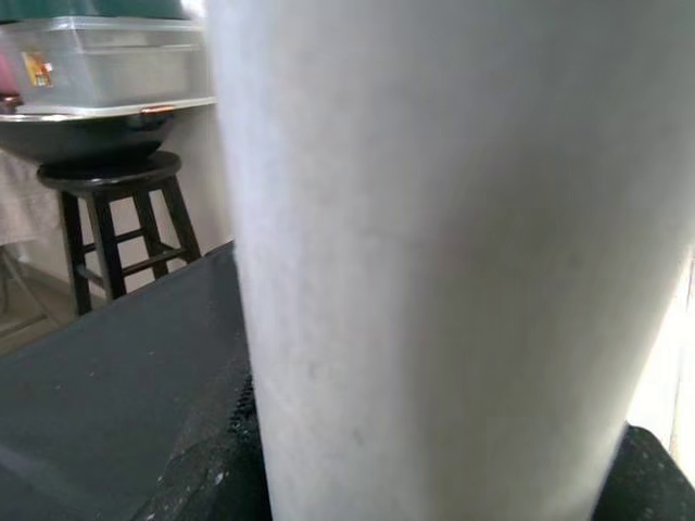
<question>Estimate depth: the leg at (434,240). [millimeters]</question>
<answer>48 millimeters</answer>
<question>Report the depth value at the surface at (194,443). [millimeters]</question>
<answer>62 millimeters</answer>
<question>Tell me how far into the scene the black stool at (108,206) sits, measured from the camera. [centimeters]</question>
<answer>77.2 centimeters</answer>
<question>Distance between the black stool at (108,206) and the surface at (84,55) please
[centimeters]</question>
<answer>24.5 centimeters</answer>
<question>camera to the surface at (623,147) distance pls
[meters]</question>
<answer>0.044 meters</answer>
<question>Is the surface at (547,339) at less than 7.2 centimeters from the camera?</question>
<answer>yes</answer>
